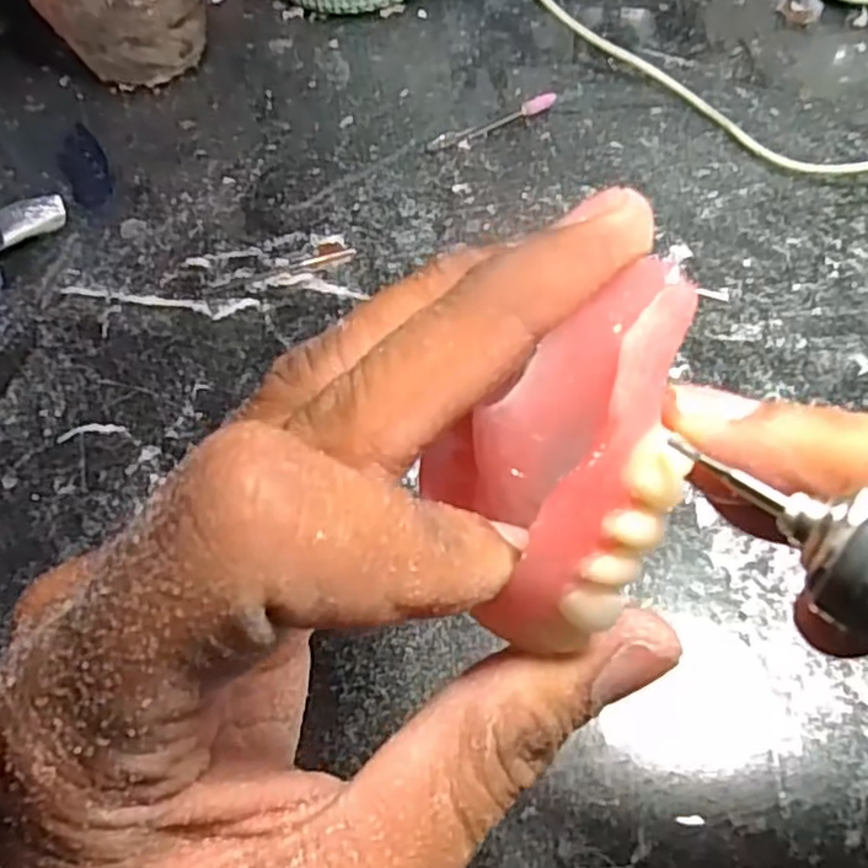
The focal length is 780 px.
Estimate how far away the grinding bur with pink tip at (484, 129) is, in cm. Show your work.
Opposite edges: (427, 150), (557, 97)
Real span ≈ 6.2 cm
Span in the image = √((557 - 427)² + (150 - 97)²) = 140 px
Depth = focal length × real span / span in the image = 780 × 6.2 / 140 = 34.5 cm
